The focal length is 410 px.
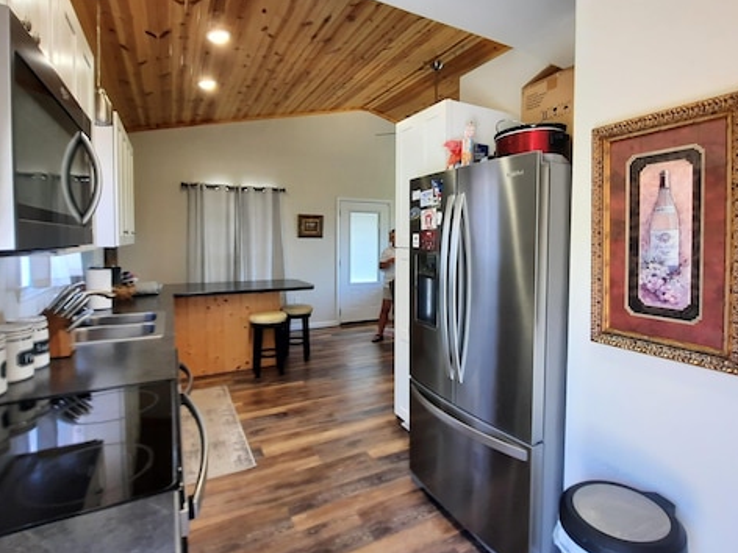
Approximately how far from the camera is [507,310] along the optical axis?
1686 millimetres

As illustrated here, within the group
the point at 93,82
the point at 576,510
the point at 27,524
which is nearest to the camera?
the point at 27,524

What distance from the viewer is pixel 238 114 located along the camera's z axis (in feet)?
18.1

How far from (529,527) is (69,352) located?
201 centimetres

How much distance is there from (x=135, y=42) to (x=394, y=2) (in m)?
1.88

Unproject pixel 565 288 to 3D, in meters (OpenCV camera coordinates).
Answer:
(0.81, 0.04, 1.64)

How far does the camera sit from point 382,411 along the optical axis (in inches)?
137

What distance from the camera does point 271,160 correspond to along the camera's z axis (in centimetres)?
610

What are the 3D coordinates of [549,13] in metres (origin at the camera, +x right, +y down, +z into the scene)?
(1.01, -1.47, 2.10)

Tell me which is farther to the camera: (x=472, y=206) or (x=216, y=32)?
(x=216, y=32)

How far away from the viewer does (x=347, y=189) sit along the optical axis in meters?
6.64

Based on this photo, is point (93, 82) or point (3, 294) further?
point (93, 82)

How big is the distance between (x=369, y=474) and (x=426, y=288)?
121 cm

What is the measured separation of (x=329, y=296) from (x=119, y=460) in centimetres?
565

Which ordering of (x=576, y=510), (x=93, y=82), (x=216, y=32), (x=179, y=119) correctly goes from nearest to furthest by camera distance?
(x=576, y=510) → (x=93, y=82) → (x=216, y=32) → (x=179, y=119)

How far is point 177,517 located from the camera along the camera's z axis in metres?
0.83

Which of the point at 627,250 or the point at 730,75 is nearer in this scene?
the point at 730,75

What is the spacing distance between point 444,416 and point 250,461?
4.62 feet

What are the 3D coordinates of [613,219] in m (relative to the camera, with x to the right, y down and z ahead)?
(0.84, -0.20, 1.32)

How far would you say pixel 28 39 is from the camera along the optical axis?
2.98 ft

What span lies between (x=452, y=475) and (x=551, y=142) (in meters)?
1.64

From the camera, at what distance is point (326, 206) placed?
257 inches

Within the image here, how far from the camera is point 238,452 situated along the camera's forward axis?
291 centimetres
